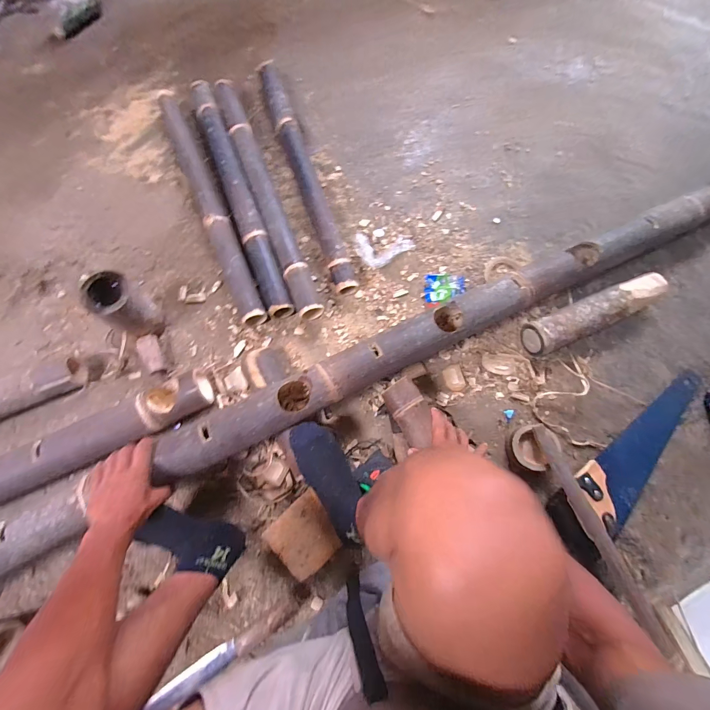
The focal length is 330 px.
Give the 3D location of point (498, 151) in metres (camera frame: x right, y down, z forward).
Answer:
(0.390, -0.552, 0.903)

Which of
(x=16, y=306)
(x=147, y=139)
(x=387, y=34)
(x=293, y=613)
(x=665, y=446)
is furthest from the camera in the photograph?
(x=387, y=34)

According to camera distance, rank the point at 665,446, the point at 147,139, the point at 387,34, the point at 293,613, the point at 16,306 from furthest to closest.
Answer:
1. the point at 387,34
2. the point at 147,139
3. the point at 16,306
4. the point at 665,446
5. the point at 293,613

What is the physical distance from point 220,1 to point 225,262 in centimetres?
99.8

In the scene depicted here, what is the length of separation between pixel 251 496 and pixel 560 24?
5.156 ft

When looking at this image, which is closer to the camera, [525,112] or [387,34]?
[525,112]

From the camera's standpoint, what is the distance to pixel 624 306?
700 millimetres

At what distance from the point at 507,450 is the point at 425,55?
115.7 centimetres

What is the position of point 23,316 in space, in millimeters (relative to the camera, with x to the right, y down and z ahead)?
(-803, -93, 805)

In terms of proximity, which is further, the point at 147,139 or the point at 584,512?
the point at 147,139

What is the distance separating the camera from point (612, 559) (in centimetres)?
56.4

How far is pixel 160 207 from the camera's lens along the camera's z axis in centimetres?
84.8

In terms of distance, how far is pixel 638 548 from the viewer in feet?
1.977

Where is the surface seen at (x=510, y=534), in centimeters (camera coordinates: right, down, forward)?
(9.3, 10.7, 19.8)

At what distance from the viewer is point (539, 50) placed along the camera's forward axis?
98.5cm

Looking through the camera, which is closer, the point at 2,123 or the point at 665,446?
the point at 665,446

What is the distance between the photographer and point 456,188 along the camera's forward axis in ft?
2.858

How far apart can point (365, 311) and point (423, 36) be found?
935 millimetres

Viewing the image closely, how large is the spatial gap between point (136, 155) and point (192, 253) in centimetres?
35.2

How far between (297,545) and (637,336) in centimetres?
84.2

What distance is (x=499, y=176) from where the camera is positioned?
878 millimetres

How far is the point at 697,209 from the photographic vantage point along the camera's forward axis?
0.750m

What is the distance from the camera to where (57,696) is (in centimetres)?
26.8
